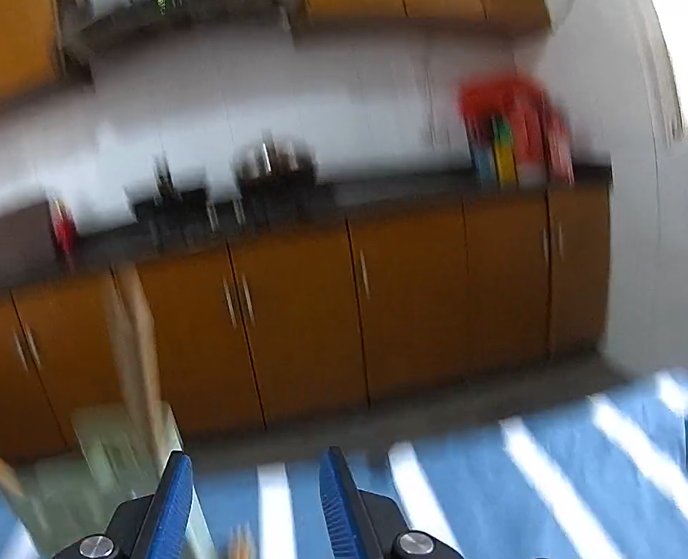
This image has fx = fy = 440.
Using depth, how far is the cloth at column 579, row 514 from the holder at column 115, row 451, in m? 0.387 m
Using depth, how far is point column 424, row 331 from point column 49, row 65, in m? 1.638 m
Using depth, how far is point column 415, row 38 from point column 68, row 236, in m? 1.768 m
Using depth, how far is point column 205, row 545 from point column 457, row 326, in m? 1.379 m
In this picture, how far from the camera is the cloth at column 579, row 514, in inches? 12.3 in
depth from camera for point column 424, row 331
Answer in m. 1.517 m
